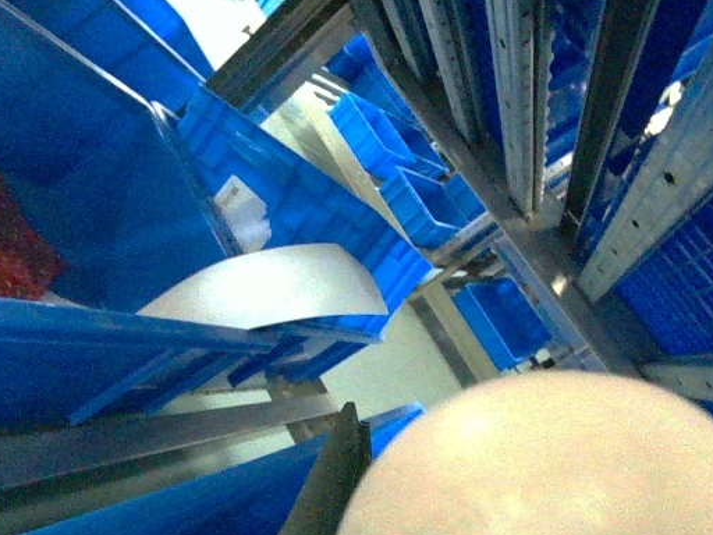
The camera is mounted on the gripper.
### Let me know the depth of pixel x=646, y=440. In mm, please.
69 millimeters from the camera.

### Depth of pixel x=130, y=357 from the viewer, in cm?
Close to 40.5 centimeters.

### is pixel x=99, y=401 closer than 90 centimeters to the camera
Yes.

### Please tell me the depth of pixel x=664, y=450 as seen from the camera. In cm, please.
I'd estimate 6.8 centimeters.

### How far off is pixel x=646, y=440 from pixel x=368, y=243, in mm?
The distance is about 629 millimeters.

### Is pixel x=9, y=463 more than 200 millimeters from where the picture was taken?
Yes.

